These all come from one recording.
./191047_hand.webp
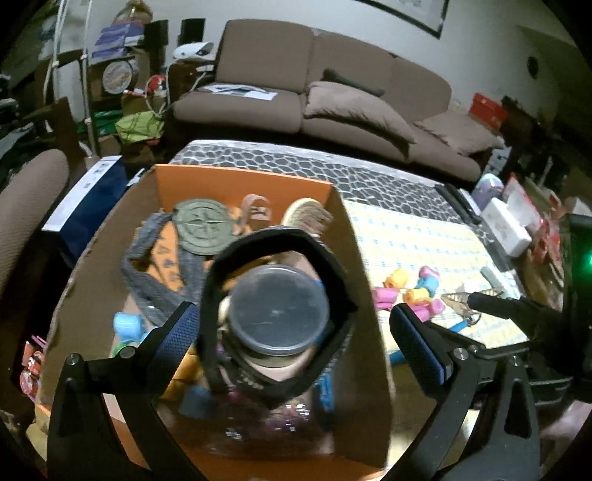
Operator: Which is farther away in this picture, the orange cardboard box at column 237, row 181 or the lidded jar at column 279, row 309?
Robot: The orange cardboard box
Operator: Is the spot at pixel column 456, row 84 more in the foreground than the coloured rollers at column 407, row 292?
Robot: No
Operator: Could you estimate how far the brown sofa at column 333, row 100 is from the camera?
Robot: 83 centimetres
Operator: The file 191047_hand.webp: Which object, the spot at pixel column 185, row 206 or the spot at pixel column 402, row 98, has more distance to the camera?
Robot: The spot at pixel column 402, row 98
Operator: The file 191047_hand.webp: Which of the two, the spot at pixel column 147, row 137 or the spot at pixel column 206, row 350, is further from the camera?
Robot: The spot at pixel column 147, row 137
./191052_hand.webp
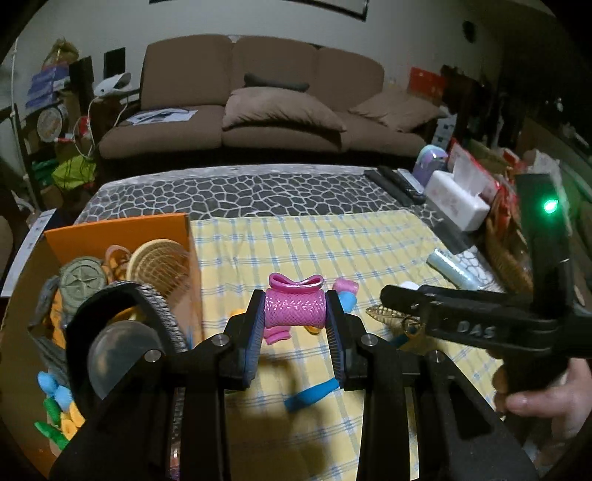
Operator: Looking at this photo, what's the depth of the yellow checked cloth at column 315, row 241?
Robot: 36 centimetres
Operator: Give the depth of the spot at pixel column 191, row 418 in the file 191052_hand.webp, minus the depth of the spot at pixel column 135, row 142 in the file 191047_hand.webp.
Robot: -88 centimetres
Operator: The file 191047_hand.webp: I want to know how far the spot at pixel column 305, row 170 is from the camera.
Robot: 47 centimetres
